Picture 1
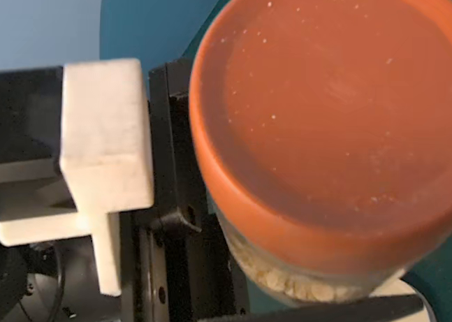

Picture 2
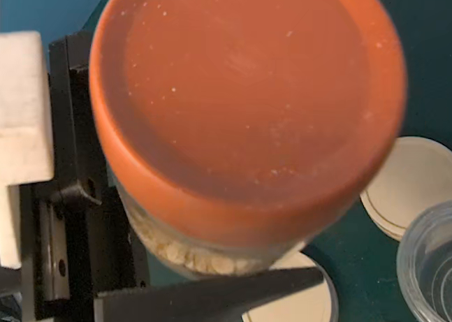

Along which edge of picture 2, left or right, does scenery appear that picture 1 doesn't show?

right

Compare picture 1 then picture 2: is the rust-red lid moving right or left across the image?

left

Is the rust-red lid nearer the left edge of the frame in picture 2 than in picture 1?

yes

